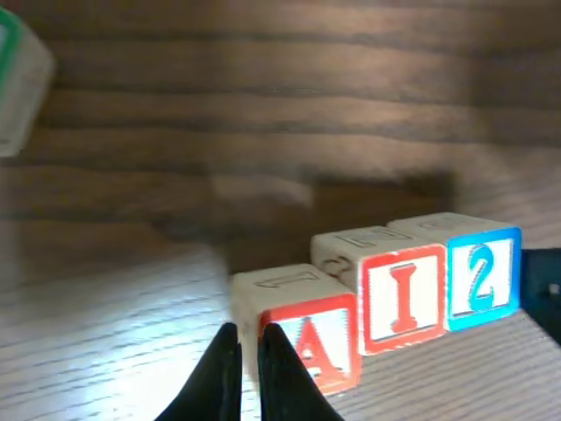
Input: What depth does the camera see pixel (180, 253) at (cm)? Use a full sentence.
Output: The distance between the camera and pixel (180, 253) comes out to 11.7 cm.
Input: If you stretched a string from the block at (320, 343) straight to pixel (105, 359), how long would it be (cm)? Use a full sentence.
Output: The distance from the block at (320, 343) to pixel (105, 359) is 6.6 cm.
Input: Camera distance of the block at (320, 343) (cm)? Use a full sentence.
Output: The z-distance from the camera to the block at (320, 343) is 10.1 cm.
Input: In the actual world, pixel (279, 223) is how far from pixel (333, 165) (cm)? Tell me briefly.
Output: As the crow flies, pixel (279, 223) to pixel (333, 165) is 2.7 cm.
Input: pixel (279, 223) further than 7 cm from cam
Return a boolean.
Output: True
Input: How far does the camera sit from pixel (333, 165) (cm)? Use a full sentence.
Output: In this image, the depth of pixel (333, 165) is roughly 13.2 cm.
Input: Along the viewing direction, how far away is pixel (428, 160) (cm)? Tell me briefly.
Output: From the lens, pixel (428, 160) is about 14.7 cm away.
